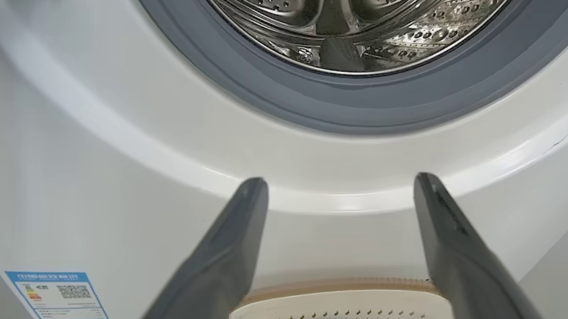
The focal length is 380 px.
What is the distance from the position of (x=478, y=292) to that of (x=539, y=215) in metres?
0.380

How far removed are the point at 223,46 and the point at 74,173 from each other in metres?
0.129

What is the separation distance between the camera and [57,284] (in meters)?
0.368

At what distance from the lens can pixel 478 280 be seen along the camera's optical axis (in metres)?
0.070

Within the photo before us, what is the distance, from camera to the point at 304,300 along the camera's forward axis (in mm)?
376

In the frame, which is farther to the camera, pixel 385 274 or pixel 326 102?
pixel 385 274

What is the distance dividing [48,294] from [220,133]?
0.758ft

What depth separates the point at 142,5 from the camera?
0.206 metres

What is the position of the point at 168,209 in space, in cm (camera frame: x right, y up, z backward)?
(-8.3, -3.5, -30.5)

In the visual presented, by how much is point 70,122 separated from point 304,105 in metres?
0.140

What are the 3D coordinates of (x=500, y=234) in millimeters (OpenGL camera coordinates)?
(229, -82, -388)

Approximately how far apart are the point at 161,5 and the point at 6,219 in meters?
0.198

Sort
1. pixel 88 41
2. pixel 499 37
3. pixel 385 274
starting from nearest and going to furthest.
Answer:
pixel 88 41
pixel 499 37
pixel 385 274

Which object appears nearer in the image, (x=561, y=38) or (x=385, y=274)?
(x=561, y=38)

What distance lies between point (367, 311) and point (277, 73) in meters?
0.270

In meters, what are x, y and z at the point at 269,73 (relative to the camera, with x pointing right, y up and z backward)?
(-0.010, 0.057, -0.255)

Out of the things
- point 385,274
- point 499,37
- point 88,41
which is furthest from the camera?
point 385,274

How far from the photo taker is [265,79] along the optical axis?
251 mm

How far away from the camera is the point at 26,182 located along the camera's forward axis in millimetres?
273

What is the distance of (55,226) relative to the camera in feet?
1.014

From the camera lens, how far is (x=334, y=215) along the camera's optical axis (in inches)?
13.09

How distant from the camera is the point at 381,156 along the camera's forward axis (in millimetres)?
313

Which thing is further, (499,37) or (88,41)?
(499,37)
